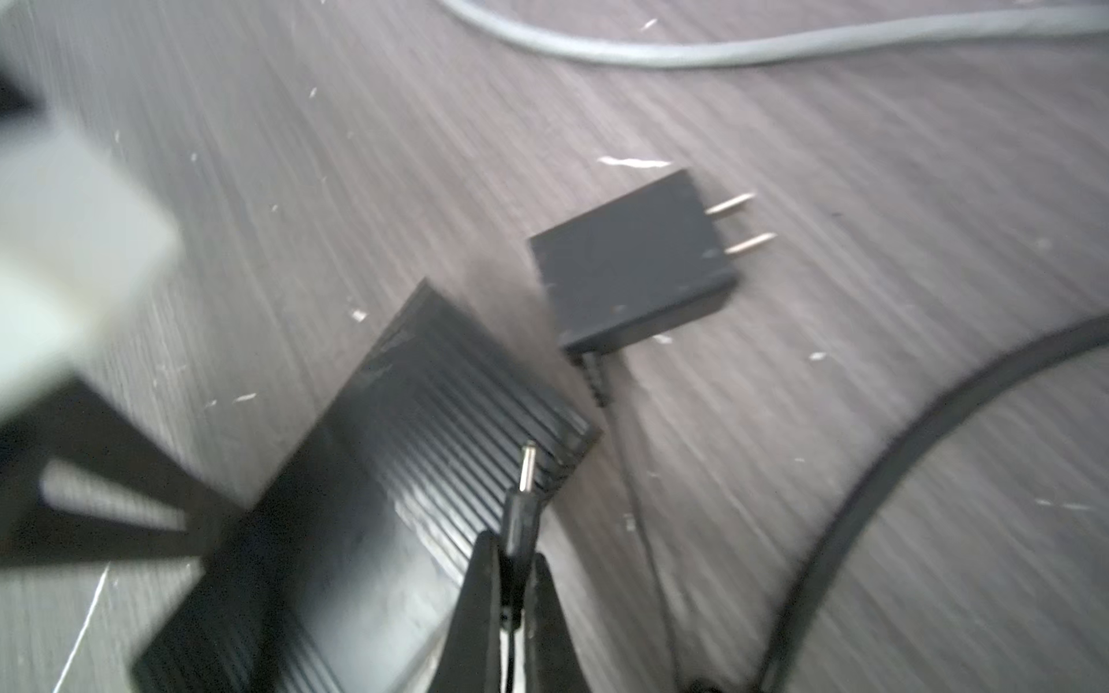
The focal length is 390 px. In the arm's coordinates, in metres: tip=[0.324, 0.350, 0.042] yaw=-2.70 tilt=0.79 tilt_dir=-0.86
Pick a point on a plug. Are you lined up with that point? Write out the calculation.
Plug: at (637, 270)
Where the gripper would land, going straight down: (526, 571)
Offset right in the picture ≈ 0.031 m
Offset up in the picture ≈ 0.070 m
Picture right, in the arm's axes = (cos(yaw), sin(yaw)) = (cos(-2.70), sin(-2.70)) = (-0.904, -0.427)
Picture up, in the arm's axes = (-sin(yaw), cos(yaw)) = (0.427, -0.904)
Move = offset right * picture right + offset up * picture up = 0.031 * (-0.904, -0.427) + 0.070 * (0.427, -0.904) = (0.002, -0.077) m
New position = tip + move = (0.324, 0.350) + (0.002, -0.077) = (0.326, 0.273) m
Length of the move = sqrt(0.002^2 + (-0.077)^2) = 0.077 m
Lined up (within 0.02 m)? 0.077 >= 0.02, so no
